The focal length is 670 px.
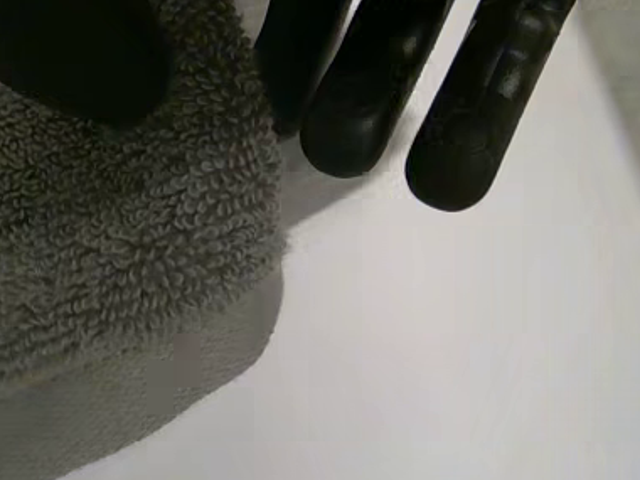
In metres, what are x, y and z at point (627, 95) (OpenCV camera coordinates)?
(0.282, -0.135, 0.635)

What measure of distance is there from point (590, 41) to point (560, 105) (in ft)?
0.365

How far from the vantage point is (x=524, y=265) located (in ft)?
1.524

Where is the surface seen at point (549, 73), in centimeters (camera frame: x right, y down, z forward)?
(19.1, -14.0, 56.7)

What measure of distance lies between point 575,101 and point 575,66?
0.039 m

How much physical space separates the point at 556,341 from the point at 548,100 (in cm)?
20.1

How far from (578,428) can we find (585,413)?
15mm

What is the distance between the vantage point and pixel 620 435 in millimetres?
514

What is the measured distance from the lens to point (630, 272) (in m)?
0.593

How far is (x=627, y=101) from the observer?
25.10 inches

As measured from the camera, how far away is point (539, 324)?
460 millimetres

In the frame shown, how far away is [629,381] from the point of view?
54.4 cm

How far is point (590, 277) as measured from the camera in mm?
536

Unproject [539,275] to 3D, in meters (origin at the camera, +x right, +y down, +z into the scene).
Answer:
(0.149, 0.023, 0.475)

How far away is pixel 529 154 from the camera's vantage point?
0.508 metres

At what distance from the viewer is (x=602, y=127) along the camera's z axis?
2.025ft
